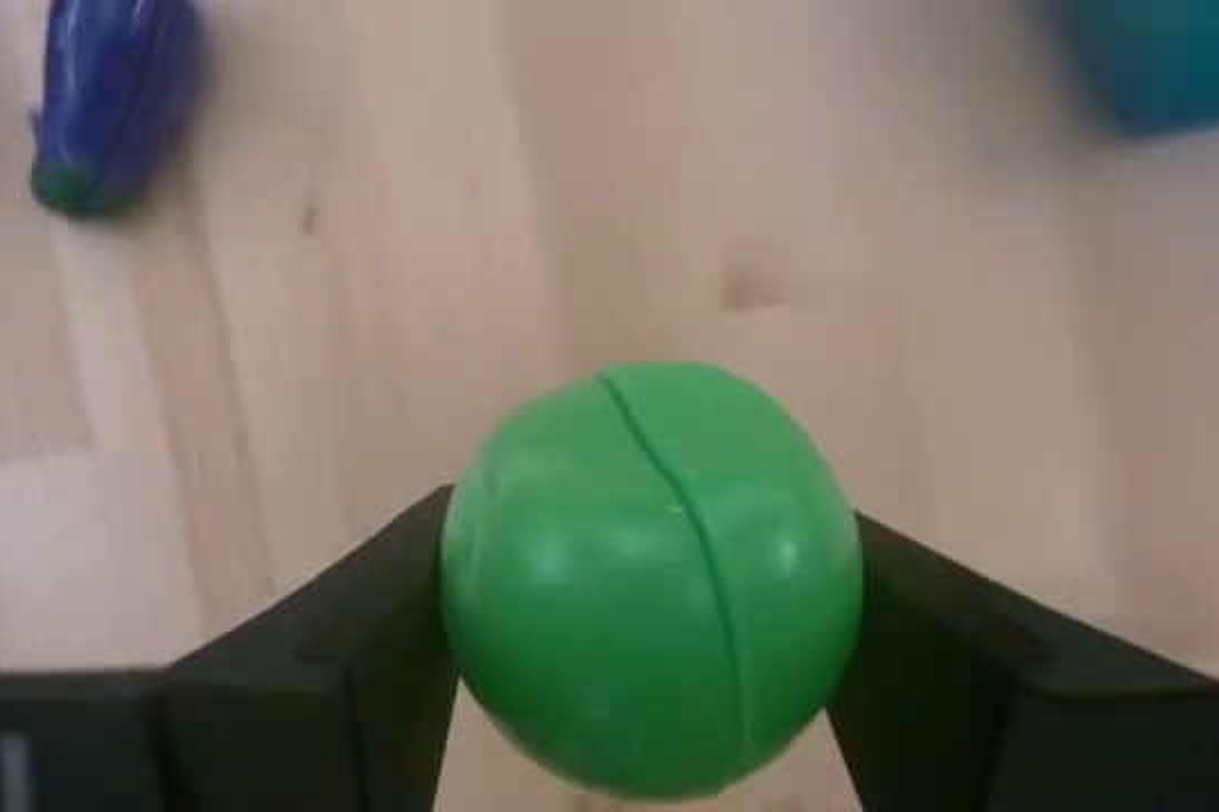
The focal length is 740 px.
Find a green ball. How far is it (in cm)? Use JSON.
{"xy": [655, 576], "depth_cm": 7.2}
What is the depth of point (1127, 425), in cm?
20.6
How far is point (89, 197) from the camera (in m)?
0.201
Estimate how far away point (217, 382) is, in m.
0.222
